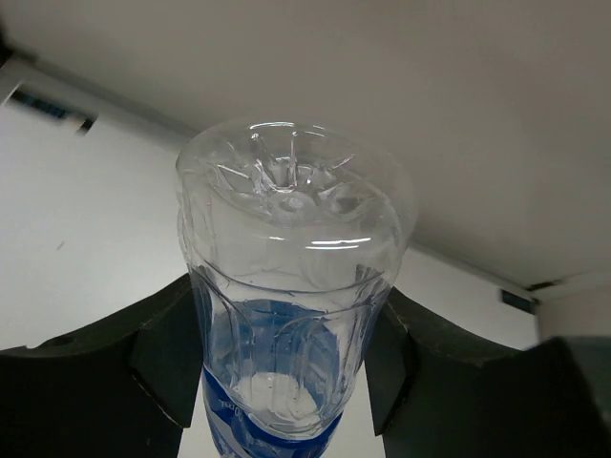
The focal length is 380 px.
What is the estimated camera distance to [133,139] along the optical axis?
0.58 metres

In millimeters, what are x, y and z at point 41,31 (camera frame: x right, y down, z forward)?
(-370, -291, 535)

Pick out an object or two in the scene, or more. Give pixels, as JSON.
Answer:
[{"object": "blue-labelled clear bottle", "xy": [285, 286]}]

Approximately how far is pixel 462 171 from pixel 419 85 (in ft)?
0.61

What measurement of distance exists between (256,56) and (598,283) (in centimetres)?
85.7

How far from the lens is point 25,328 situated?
0.44 m

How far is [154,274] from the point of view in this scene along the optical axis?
20.62 inches

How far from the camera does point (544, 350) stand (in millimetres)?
37

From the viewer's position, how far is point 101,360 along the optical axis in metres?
0.06

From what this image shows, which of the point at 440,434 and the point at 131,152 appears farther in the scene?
the point at 131,152

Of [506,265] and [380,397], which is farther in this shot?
[506,265]

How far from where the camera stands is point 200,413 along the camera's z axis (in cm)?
49.0

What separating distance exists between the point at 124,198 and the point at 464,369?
57.2 cm

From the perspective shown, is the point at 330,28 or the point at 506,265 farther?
the point at 506,265

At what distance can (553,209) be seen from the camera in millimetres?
641

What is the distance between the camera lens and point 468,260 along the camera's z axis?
0.82 metres

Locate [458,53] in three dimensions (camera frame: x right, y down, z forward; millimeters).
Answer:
(191, -213, 442)

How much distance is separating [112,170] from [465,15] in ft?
1.65
